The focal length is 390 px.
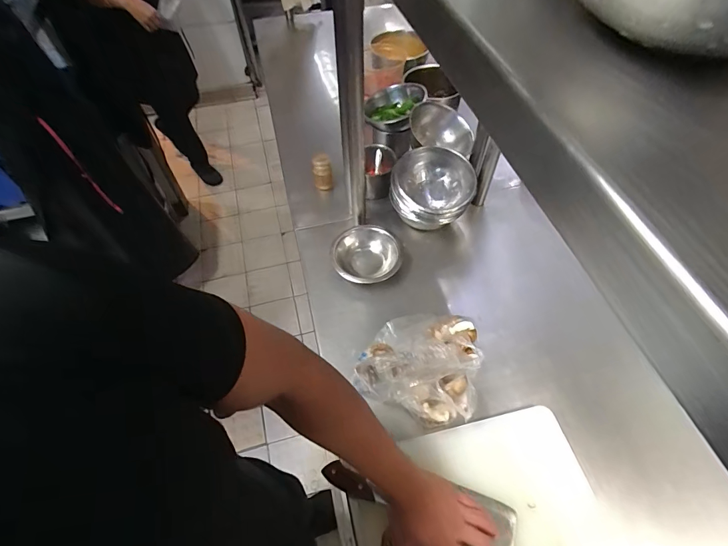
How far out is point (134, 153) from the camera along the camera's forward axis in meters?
1.43

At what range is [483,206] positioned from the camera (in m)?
0.92

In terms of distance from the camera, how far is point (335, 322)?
0.79 meters

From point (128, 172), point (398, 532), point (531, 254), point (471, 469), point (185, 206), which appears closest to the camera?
point (398, 532)

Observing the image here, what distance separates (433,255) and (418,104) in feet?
1.27

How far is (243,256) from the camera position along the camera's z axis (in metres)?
1.84

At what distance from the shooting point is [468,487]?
0.59 m

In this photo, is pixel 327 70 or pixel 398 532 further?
pixel 327 70

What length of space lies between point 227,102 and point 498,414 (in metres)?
2.41

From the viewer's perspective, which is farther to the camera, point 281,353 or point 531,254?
point 531,254

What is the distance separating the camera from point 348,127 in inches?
31.55

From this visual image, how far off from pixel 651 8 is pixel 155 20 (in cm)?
162.6

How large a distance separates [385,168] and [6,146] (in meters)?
1.07

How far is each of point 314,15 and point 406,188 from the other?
1035 mm

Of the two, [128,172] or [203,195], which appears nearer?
[128,172]

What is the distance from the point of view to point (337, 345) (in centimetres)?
74.4

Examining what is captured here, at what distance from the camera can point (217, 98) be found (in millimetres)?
2456

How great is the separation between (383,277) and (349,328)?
0.12 meters

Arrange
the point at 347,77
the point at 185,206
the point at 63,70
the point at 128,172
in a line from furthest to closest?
the point at 185,206 > the point at 128,172 > the point at 63,70 > the point at 347,77

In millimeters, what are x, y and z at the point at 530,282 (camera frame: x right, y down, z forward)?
(361, 21, 835)

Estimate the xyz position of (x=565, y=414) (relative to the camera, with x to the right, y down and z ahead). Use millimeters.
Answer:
(355, 249, 678)

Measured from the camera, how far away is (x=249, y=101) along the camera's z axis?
92.83 inches

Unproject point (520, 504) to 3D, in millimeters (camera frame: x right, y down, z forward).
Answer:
(231, 342, 570)
